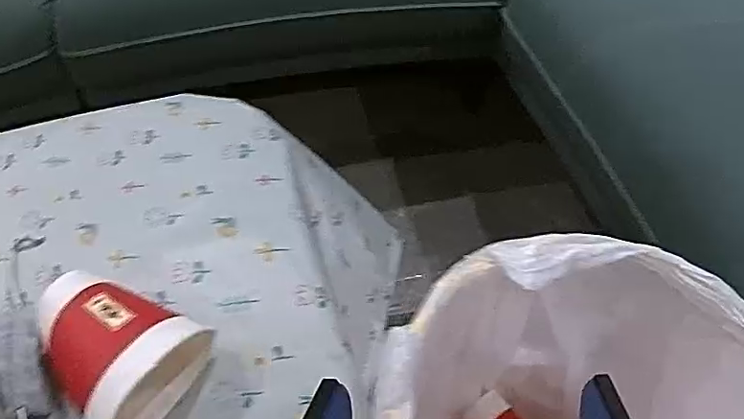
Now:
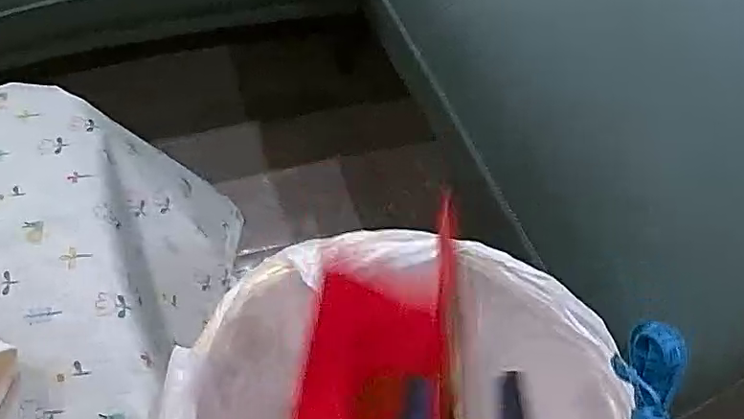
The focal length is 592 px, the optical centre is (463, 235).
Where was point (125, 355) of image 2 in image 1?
[326, 342]
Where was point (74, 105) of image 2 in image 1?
[255, 117]
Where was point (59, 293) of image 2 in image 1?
[256, 284]
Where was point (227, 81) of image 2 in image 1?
[358, 120]
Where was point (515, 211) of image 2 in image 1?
[659, 238]
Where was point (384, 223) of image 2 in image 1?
hidden
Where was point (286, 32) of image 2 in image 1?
[412, 75]
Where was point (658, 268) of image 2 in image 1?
out of view
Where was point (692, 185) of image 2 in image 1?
out of view
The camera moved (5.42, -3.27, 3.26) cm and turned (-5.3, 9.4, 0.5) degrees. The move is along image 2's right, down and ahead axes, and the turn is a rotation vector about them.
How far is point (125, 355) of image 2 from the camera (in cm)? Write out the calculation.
Match in image 1: (326, 342)
Lens distortion: too large to triangulate
Estimated depth ≈ 27.4 cm
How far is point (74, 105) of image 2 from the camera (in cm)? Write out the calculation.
Match in image 1: (255, 117)
Lens distortion: too large to triangulate
Estimated depth ≈ 35.4 cm
